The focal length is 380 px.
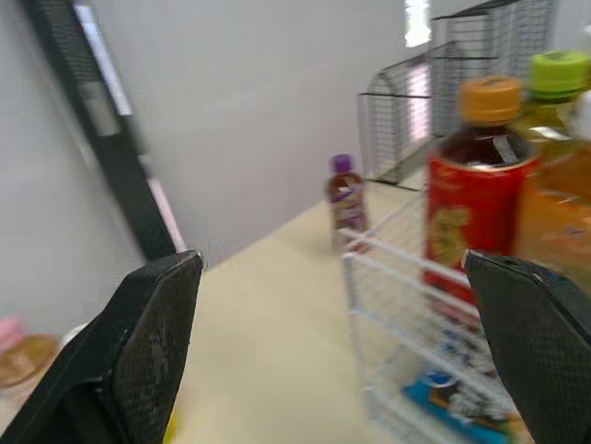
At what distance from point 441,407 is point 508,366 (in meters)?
0.278

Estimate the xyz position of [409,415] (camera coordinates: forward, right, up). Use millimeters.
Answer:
(351, 107, -181)

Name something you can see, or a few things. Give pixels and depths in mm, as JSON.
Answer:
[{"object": "small purple-capped bottle", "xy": [346, 200], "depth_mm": 549}]

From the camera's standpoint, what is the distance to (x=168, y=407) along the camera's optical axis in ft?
0.247

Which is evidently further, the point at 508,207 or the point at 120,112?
the point at 120,112

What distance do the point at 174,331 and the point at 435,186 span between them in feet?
0.678

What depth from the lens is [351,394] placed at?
15.36 inches

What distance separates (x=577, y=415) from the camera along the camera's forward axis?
6.2 cm

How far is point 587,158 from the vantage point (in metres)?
0.189

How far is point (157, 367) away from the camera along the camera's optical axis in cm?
7.0

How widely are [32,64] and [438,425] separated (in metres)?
0.720

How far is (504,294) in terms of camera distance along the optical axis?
83mm

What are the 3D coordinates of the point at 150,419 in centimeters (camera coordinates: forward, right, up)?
(6.7, -2.6, -3.5)

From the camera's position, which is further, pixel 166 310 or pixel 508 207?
pixel 508 207

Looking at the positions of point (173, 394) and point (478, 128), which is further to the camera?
point (478, 128)

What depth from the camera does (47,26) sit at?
1.854 ft

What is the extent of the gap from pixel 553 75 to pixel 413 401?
288 mm

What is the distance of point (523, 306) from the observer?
7.6 cm
